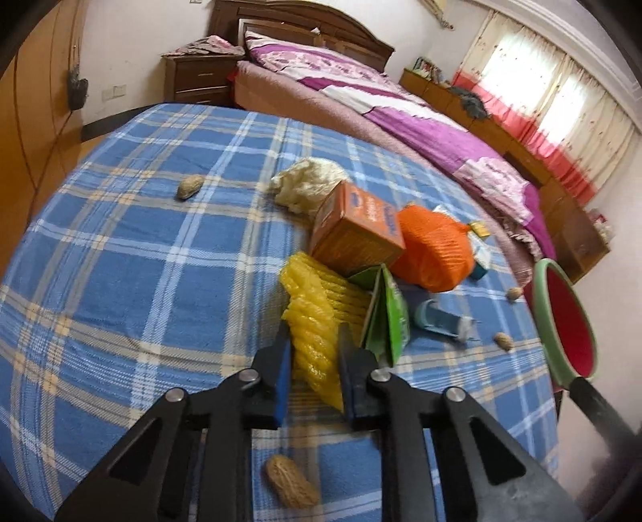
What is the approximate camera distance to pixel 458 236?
16.0 centimetres

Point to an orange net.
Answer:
[437, 253]

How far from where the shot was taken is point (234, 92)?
121.7cm

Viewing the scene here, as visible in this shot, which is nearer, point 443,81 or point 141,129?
point 141,129

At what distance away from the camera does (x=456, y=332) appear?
0.166 metres

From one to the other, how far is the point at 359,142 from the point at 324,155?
10.8 cm

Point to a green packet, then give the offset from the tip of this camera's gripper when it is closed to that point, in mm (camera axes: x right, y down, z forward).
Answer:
(385,317), offset (35, -8, -8)

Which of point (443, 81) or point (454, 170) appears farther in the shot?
point (443, 81)

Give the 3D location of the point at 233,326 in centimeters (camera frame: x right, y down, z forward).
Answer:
(-4.7, 3.4, 12.8)

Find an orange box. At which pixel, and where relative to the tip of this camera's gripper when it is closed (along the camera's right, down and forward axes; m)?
(357, 229), offset (0.023, -0.056, 0.009)

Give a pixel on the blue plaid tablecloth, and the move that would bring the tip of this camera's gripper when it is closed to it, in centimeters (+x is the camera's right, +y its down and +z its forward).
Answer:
(141,280), offset (-10.9, -2.5, -0.8)

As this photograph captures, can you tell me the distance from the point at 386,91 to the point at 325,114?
95.8 cm

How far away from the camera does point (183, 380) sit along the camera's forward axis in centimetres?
10.1

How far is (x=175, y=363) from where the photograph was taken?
0.344ft

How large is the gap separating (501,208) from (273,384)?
825 millimetres

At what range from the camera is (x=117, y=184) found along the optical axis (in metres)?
0.158

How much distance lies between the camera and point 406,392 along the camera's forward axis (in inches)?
2.67

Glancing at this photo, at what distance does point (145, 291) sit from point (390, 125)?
93.5 cm

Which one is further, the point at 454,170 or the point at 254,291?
the point at 454,170

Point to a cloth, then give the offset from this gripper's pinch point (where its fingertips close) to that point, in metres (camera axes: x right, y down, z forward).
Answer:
(200, 261), offset (-0.075, -0.038, 0.015)

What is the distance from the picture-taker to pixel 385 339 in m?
0.124

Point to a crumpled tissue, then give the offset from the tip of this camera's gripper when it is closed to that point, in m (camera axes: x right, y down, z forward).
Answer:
(309, 181), offset (-0.007, -0.099, 0.049)

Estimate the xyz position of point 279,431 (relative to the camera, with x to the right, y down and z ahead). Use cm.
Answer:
(-1.9, 8.2, 10.2)
